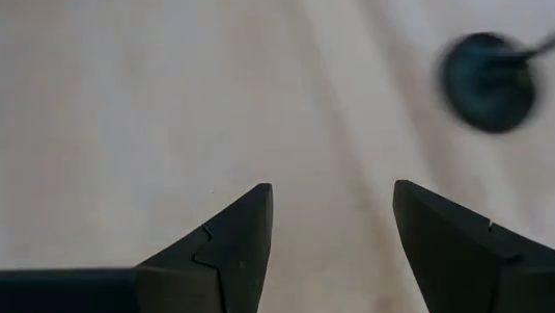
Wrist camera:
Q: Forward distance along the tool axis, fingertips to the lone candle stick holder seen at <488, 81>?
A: Approx. 5.3 inches.
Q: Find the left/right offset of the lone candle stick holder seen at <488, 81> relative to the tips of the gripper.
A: 4.8 inches right, roughly.
